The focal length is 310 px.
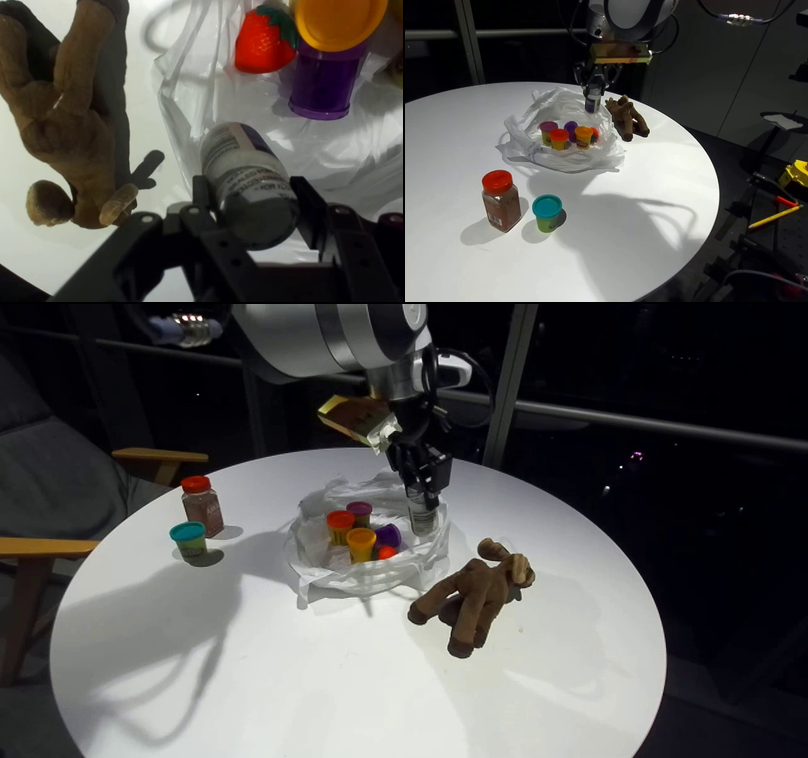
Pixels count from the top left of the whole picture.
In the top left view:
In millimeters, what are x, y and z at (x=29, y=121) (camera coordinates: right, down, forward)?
(-110, -19, 195)

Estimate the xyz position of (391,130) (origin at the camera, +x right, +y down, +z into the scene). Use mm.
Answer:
(172, -18, 284)

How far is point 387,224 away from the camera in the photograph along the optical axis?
117 mm

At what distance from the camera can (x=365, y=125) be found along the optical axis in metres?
0.280

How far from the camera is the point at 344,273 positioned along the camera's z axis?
8.4 cm

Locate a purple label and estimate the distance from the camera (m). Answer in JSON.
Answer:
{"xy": [255, 138], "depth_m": 0.181}

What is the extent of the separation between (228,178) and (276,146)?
16.2 centimetres

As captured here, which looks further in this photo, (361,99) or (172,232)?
(361,99)

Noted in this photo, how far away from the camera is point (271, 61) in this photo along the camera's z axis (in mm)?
219

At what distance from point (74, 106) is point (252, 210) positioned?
5.48 inches

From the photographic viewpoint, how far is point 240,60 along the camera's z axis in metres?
0.225

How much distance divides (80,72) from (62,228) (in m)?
0.255

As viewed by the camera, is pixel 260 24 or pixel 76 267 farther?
pixel 76 267

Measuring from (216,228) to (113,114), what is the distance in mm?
209

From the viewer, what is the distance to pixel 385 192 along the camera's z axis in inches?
10.48

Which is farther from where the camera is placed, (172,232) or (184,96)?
(184,96)

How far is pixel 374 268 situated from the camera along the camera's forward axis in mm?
87

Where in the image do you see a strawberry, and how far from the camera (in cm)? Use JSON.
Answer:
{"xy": [262, 44], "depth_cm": 21.2}

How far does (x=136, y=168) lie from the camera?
325 millimetres
